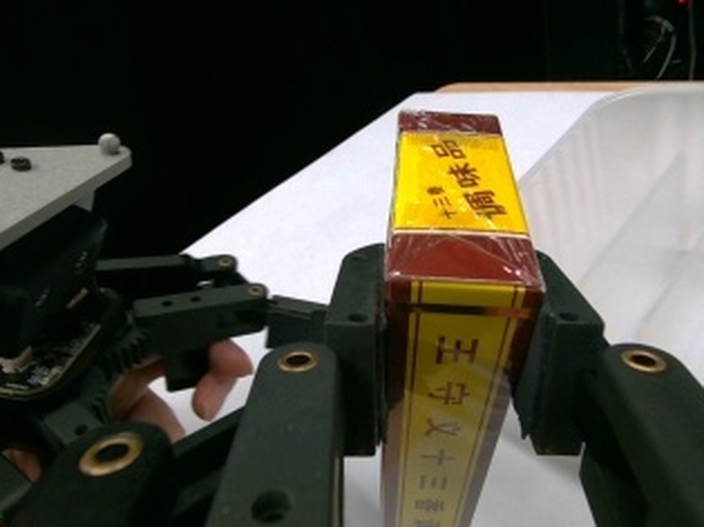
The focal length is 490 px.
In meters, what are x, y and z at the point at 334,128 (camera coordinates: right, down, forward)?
(-0.042, -0.336, 1.219)

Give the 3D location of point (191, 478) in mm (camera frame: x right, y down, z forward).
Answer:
(-22, 29, 68)

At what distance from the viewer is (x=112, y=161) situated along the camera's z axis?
152 millimetres

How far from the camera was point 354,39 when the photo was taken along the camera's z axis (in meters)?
1.18

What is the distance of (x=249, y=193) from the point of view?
3.774ft

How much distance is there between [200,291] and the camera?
194 millimetres

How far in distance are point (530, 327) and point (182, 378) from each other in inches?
6.50

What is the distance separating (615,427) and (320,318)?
0.14m

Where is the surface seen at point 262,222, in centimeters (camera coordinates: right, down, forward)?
(-8.7, -4.1, 49.2)

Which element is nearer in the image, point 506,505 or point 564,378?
point 564,378

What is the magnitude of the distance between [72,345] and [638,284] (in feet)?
0.75

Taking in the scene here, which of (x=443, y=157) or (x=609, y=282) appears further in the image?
(x=609, y=282)

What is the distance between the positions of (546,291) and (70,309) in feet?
0.49

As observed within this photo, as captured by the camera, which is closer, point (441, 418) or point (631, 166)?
point (441, 418)

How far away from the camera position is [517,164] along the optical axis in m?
0.40

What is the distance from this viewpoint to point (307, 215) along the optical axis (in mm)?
469

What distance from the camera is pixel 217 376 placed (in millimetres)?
206

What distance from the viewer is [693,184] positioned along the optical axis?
0.23 metres

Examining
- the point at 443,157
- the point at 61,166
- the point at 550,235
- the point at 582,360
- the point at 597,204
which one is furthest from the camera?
the point at 597,204

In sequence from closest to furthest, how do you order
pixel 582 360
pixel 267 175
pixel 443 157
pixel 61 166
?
pixel 582 360, pixel 443 157, pixel 61 166, pixel 267 175

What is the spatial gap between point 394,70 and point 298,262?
101.3 cm

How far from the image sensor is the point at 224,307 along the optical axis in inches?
7.41

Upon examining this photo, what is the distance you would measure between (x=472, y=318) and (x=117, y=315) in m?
0.14
